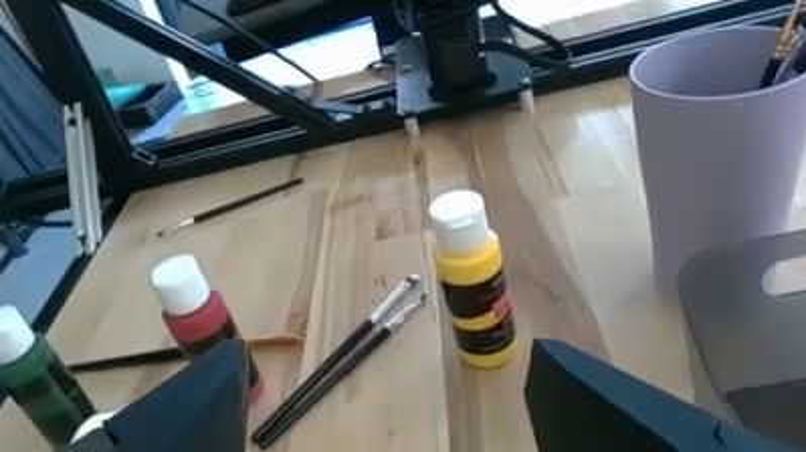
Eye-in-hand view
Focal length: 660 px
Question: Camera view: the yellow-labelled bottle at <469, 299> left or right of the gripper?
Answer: right

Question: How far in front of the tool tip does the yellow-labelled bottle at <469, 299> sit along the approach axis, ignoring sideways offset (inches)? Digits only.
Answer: 8.0

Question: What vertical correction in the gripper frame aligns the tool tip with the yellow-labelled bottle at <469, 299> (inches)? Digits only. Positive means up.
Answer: -3.3

